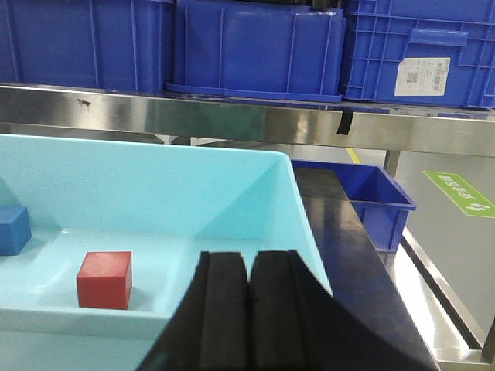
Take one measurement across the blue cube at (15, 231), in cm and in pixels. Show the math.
Real span ≈ 4.7 cm
Opposite edges: (15, 205), (15, 255)
Apparent span = 255 - 205 = 50 px
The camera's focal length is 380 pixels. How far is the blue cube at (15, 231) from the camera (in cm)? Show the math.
Distance = focal length * real span / apparent span = 380 * 4.7 / 50 = 35.7 cm
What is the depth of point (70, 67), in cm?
64.7
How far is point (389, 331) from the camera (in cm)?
30.4
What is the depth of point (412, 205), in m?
1.114
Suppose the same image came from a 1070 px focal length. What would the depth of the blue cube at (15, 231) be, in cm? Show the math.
Distance = focal length * real span / apparent span = 1070 * 4.7 / 50 = 100.6 cm
